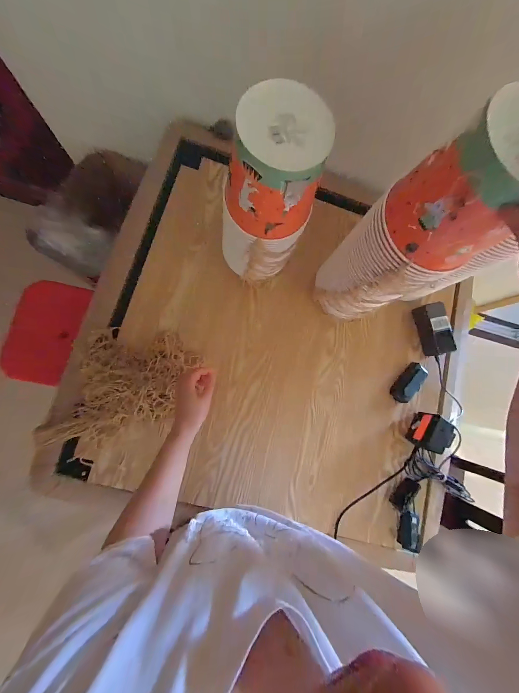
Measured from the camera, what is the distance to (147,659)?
0.182 metres

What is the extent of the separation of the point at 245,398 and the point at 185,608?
14.74 inches

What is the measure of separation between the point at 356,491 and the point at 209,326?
0.520 metres

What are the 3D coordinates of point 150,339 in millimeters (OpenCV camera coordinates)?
(-236, -15, 539)

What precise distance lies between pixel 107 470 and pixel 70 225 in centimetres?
73.5

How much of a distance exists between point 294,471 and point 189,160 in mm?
795

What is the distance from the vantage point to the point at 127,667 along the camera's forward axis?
0.174 metres

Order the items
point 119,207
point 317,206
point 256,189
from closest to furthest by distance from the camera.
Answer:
point 256,189, point 317,206, point 119,207

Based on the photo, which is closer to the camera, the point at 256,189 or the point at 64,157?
the point at 256,189

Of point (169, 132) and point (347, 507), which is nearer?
point (347, 507)

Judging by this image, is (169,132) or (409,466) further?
(169,132)

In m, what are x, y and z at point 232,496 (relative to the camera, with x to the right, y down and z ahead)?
(-0.059, 0.329, 0.543)

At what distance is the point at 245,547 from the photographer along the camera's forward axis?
279mm

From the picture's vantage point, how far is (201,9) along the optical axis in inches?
22.08

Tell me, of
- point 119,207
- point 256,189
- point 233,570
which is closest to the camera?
point 233,570

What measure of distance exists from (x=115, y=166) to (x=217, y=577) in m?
1.044

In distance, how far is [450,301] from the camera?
0.691 meters

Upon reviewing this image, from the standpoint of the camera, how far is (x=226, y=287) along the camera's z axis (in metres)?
0.598

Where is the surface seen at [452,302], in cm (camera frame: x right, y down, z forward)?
(53.7, -12.3, 69.0)

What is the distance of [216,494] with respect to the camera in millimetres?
535

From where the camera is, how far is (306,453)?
0.578m

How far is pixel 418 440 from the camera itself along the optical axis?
577mm

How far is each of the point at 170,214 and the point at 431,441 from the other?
810 mm
